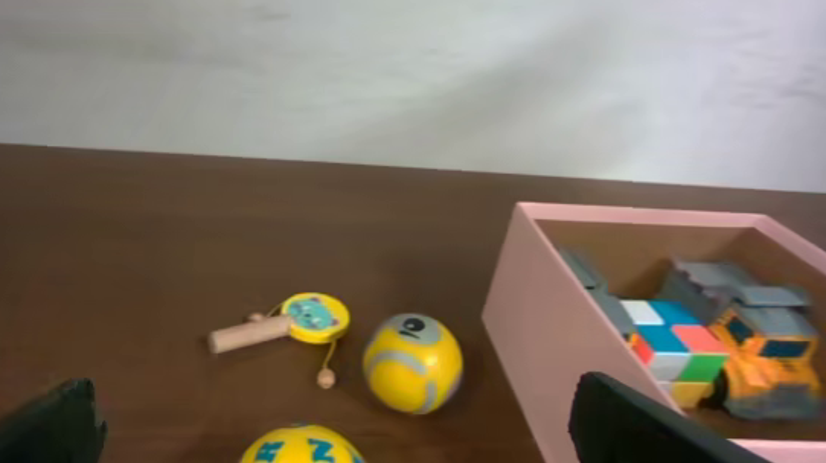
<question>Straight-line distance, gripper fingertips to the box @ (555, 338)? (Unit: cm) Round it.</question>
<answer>approximately 22 centimetres</answer>
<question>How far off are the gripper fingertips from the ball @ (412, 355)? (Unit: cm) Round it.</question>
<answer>approximately 19 centimetres</answer>
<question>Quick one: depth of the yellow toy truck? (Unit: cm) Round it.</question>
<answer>approximately 29 centimetres</answer>
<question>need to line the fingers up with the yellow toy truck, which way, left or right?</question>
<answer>right</answer>
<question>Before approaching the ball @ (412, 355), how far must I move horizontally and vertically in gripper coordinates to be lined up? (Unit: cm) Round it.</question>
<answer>right by 4 centimetres, down by 11 centimetres</answer>
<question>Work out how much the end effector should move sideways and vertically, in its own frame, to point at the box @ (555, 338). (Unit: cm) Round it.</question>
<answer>right by 12 centimetres, down by 11 centimetres</answer>
